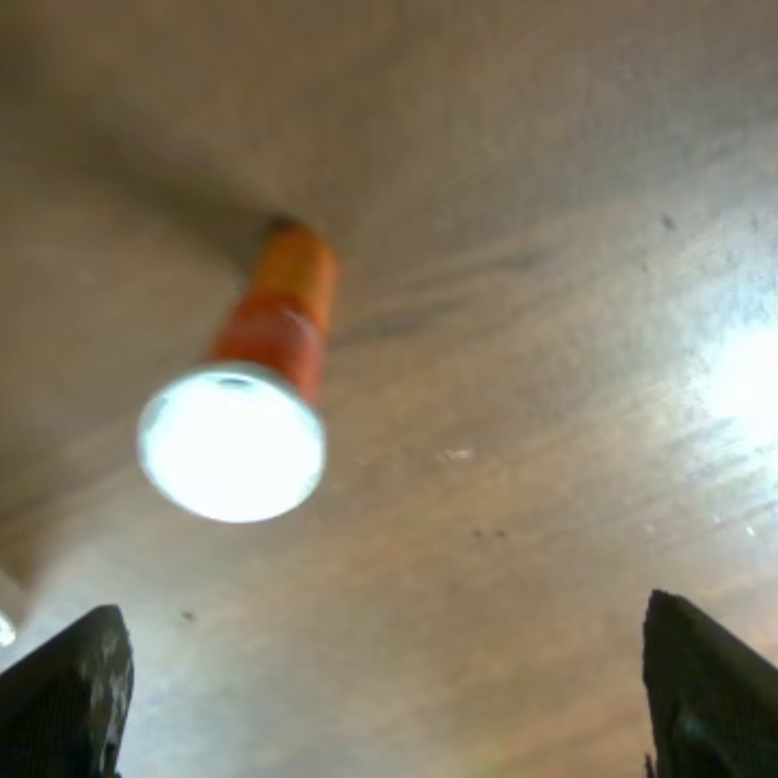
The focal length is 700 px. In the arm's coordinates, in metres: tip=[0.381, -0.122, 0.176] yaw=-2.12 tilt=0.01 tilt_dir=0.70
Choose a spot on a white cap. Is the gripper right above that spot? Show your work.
White cap: at (232, 441)
Spot straight below the gripper: (366, 274)
Error right in the picture ≈ -0.025 m
Error up in the picture ≈ 0.005 m, after correcting for the viewing angle (in raw pixels, the point is below the landing spot)
Picture right, in the arm's axes = (cos(yaw), sin(yaw)) = (cos(-2.12), sin(-2.12)) = (-0.522, -0.853)
Picture up, in the arm's axes = (-sin(yaw), cos(yaw)) = (0.853, -0.522)
Move = error right · picture right + error up · picture up = -0.025 · (-0.522, -0.853) + 0.005 · (0.853, -0.522) = (0.017, 0.019) m
New position = tip + move = (0.381, -0.122) + (0.017, 0.019) = (0.398, -0.103) m
Length of the move = √(0.017² + 0.019²) = 0.025 m
Lined up (within 0.02 m)? 0.025 ≥ 0.02, so no
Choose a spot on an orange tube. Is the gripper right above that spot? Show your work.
Orange tube: at (275, 310)
Spot straight below the gripper: (366, 274)
Error right in the picture ≈ -0.023 m
Error up in the picture ≈ 0.013 m, after correcting for the viewing angle (in raw pixels, the point is below the landing spot)
Picture right, in the arm's axes = (cos(yaw), sin(yaw)) = (cos(-2.12), sin(-2.12)) = (-0.522, -0.853)
Picture up, in the arm's axes = (-sin(yaw), cos(yaw)) = (0.853, -0.522)
Move = error right · picture right + error up · picture up = -0.023 · (-0.522, -0.853) + 0.013 · (0.853, -0.522) = (0.023, 0.013) m
New position = tip + move = (0.381, -0.122) + (0.023, 0.013) = (0.404, -0.109) m
Length of the move = √(0.023² + 0.013²) = 0.026 m
Lined up (within 0.02 m)? 0.026 ≥ 0.02, so no
